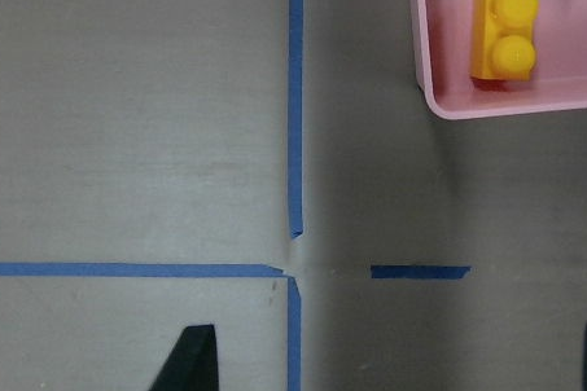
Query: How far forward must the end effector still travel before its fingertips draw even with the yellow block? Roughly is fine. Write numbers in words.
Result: Twenty-two centimetres.
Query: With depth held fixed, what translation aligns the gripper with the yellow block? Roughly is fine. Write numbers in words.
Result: Eight centimetres to the right / ten centimetres up.
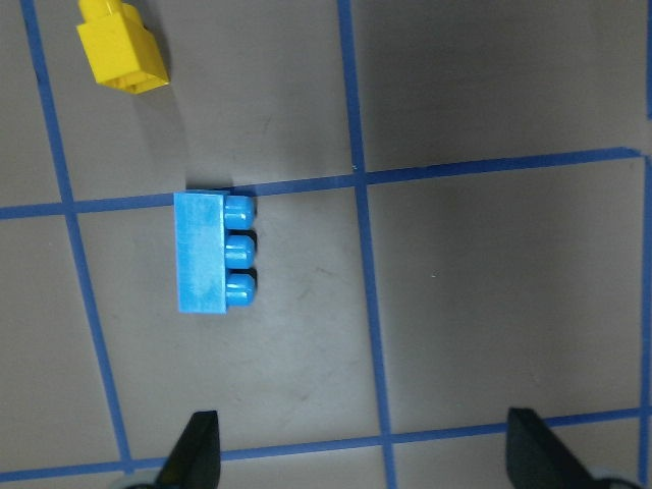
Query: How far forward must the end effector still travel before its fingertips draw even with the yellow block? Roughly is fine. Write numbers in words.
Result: Sixteen centimetres.
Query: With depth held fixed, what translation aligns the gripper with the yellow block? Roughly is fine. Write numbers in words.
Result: Fifteen centimetres to the left / sixteen centimetres up.
